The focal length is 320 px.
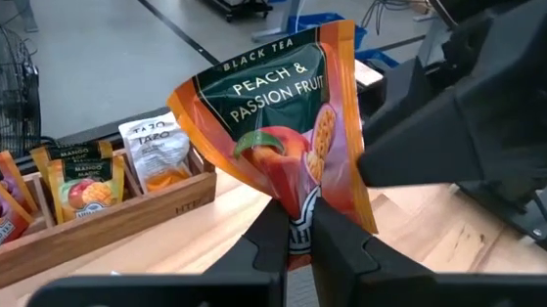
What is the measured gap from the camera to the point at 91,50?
207.4 centimetres

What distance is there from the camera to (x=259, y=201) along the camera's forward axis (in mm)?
389

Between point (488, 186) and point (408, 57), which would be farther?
point (408, 57)

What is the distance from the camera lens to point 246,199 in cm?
38.8

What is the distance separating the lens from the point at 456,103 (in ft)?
0.333

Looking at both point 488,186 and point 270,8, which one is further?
point 270,8

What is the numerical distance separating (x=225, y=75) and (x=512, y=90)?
0.094 m

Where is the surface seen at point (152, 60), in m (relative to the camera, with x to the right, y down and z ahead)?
(-0.823, -0.633, 2.140)

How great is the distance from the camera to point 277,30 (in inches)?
110.48

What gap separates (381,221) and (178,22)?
2689mm

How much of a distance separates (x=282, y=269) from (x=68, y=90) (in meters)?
2.064

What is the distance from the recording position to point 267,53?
0.346ft

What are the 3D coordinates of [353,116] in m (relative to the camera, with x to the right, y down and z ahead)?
(0.028, -0.013, 0.110)

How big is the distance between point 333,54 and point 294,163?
0.040m

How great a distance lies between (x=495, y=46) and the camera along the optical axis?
11.0cm

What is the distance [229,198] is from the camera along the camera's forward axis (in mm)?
384

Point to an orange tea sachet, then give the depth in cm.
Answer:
[282, 127], 10.1 cm

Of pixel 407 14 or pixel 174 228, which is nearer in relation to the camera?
pixel 174 228
